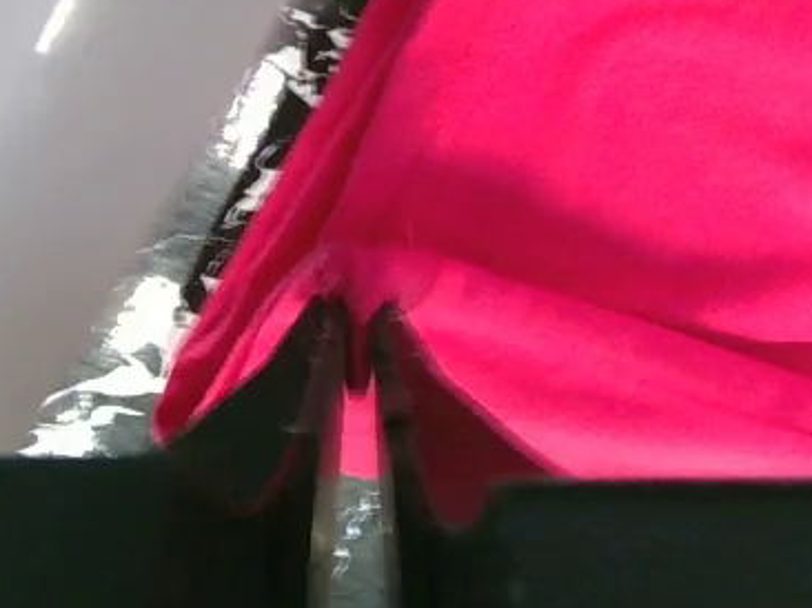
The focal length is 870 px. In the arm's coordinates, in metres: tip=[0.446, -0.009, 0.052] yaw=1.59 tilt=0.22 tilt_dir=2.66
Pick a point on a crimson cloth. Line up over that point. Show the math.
Crimson cloth: pixel (699, 169)
Spot straight below the gripper: (343, 208)
Error right in the image ~ 0.076 m
Error up in the image ~ 0.003 m
Image right, in the arm's axes = (cos(yaw), sin(yaw)) = (cos(1.59), sin(1.59)) = (-0.019, 1.000)
Image up, in the arm's axes = (-sin(yaw), cos(yaw)) = (-1.000, -0.019)
Move = error right * image right + error up * image up = 0.076 * (-0.019, 1.000) + 0.003 * (-1.000, -0.019) = (-0.004, 0.076) m
Goal = tip + move = (0.446, -0.009) + (-0.004, 0.076) = (0.442, 0.067) m
Distance to move = sqrt((-0.004)**2 + 0.076**2) = 0.076 m
Already lined up (within 0.02 m)? 0.076 >= 0.02, so no
